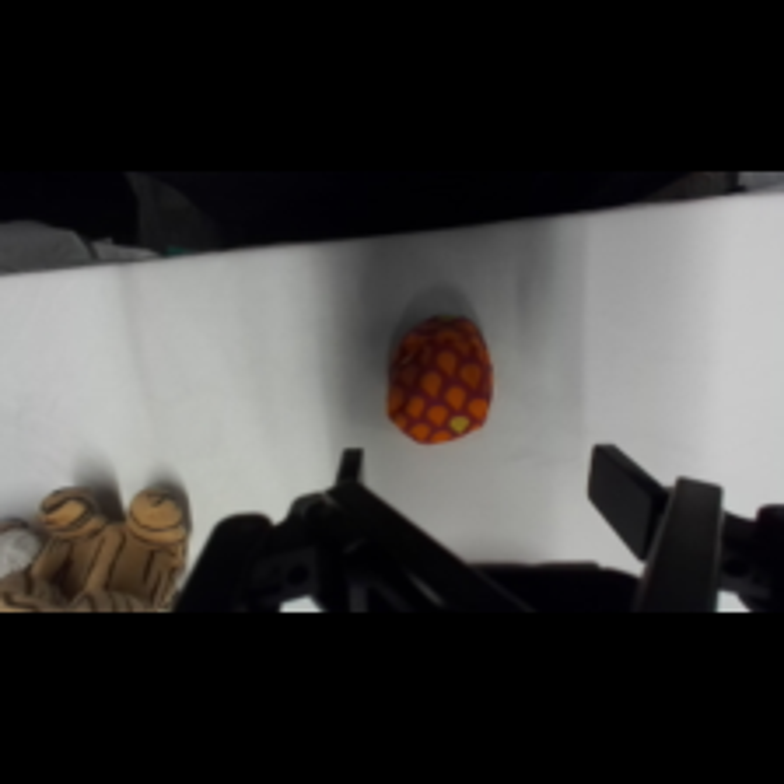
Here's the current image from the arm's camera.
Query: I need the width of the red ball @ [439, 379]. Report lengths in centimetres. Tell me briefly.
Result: About 5 cm.
